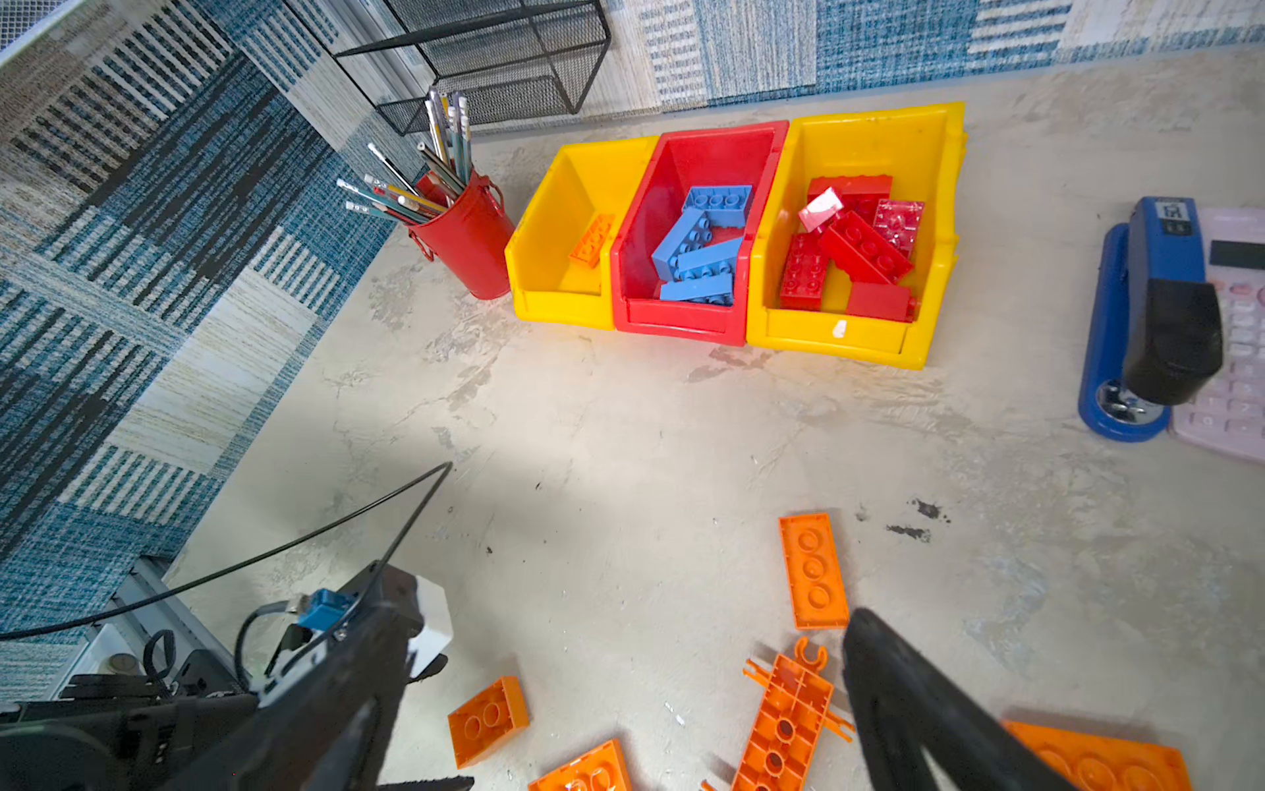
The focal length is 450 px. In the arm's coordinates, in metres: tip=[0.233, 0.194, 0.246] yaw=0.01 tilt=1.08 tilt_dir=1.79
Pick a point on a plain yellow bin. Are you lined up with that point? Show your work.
Plain yellow bin: pixel (902, 144)
Spot straight below the gripper: (752, 677)
Gap right in the picture ≈ 0.174 m
Gap up in the picture ≈ 0.328 m
Picture right, in the arm's axes = (cos(yaw), sin(yaw)) = (cos(0.01), sin(0.01)) = (1.000, 0.010)
Picture up, in the arm's axes = (-sin(yaw), cos(yaw)) = (-0.010, 1.000)
Move = gap right × picture right + gap up × picture up = 0.174 × (1.000, 0.010) + 0.328 × (-0.010, 1.000) = (0.171, 0.330) m
New position = tip + move = (0.233, 0.194) + (0.171, 0.330) = (0.404, 0.524) m
Length of the move = √(0.171² + 0.330²) = 0.372 m
Lined up (within 0.02 m)? 0.372 ≥ 0.02, so no
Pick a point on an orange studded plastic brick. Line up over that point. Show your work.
Orange studded plastic brick: pixel (819, 597)
Spot straight below the gripper: (752, 677)
Gap right in the picture ≈ 0.045 m
Gap up in the picture ≈ 0.040 m
Picture right, in the arm's axes = (cos(yaw), sin(yaw)) = (cos(0.01), sin(0.01)) = (1.000, 0.010)
Picture up, in the arm's axes = (-sin(yaw), cos(yaw)) = (-0.010, 1.000)
Move = gap right × picture right + gap up × picture up = 0.045 × (1.000, 0.010) + 0.040 × (-0.010, 1.000) = (0.045, 0.040) m
New position = tip + move = (0.233, 0.194) + (0.045, 0.040) = (0.278, 0.234) m
Length of the move = √(0.045² + 0.040²) = 0.060 m
Lined up already (within 0.02 m)? 0.060 ≥ 0.02, so no
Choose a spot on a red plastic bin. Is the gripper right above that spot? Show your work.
Red plastic bin: pixel (709, 157)
Spot straight below the gripper: (752, 677)
Gap right in the picture ≈ 0.029 m (measured in the arm's xy plane; from this camera angle, the point appears left of the landing spot)
Gap up in the picture ≈ 0.392 m
Picture right, in the arm's axes = (cos(yaw), sin(yaw)) = (cos(0.01), sin(0.01)) = (1.000, 0.010)
Picture up, in the arm's axes = (-sin(yaw), cos(yaw)) = (-0.010, 1.000)
Move = gap right × picture right + gap up × picture up = 0.029 × (1.000, 0.010) + 0.392 × (-0.010, 1.000) = (0.025, 0.392) m
New position = tip + move = (0.233, 0.194) + (0.025, 0.392) = (0.258, 0.586) m
Length of the move = √(0.025² + 0.392²) = 0.393 m
Lined up (within 0.02 m)? 0.393 ≥ 0.02, so no
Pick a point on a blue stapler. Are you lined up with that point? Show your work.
Blue stapler: pixel (1153, 355)
Spot straight below the gripper: (752, 677)
Gap right in the picture ≈ 0.227 m
Gap up in the picture ≈ 0.127 m
Picture right, in the arm's axes = (cos(yaw), sin(yaw)) = (cos(0.01), sin(0.01)) = (1.000, 0.010)
Picture up, in the arm's axes = (-sin(yaw), cos(yaw)) = (-0.010, 1.000)
Move = gap right × picture right + gap up × picture up = 0.227 × (1.000, 0.010) + 0.127 × (-0.010, 1.000) = (0.226, 0.129) m
New position = tip + move = (0.233, 0.194) + (0.226, 0.129) = (0.459, 0.323) m
Length of the move = √(0.226² + 0.129²) = 0.260 m
Lined up (within 0.02 m)? 0.260 ≥ 0.02, so no
